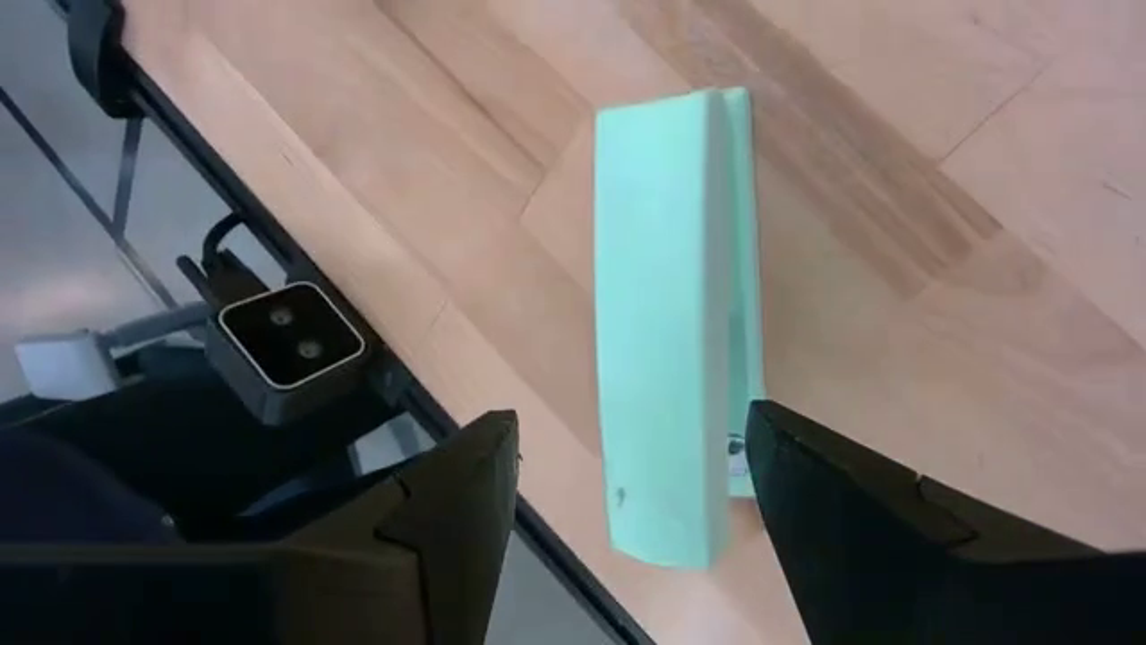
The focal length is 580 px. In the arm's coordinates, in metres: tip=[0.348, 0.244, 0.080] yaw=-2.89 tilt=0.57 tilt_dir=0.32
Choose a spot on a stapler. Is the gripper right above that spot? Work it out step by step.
Stapler: at (677, 314)
Spot straight below the gripper: (689, 370)
Offset right in the image ~ -0.005 m
Offset up in the image ~ 0.013 m
Image right, in the arm's axes = (cos(yaw), sin(yaw)) = (cos(-2.89), sin(-2.89)) = (-0.969, -0.249)
Image up, in the arm's axes = (-sin(yaw), cos(yaw)) = (0.249, -0.969)
Move = offset right * image right + offset up * image up = -0.005 * (-0.969, -0.249) + 0.013 * (0.249, -0.969) = (0.008, -0.011) m
New position = tip + move = (0.348, 0.244) + (0.008, -0.011) = (0.356, 0.233) m
Length of the move = sqrt(0.008**2 + (-0.011)**2) = 0.014 m
Lined up (within 0.02 m)? 0.014 < 0.02, so yes
